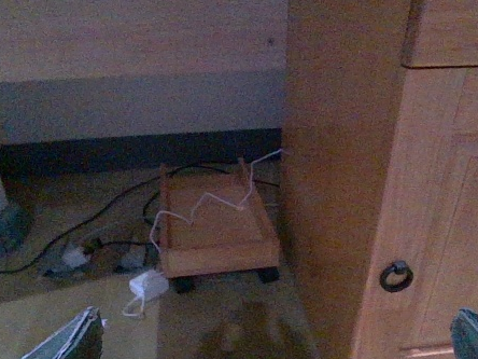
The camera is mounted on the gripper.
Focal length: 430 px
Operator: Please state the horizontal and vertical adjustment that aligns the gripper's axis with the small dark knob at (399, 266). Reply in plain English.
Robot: The alignment correction needed for the small dark knob at (399, 266) in the tool frame is 0.177 meters to the right and 0.216 meters down.
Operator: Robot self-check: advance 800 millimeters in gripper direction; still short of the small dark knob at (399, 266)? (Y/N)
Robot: N
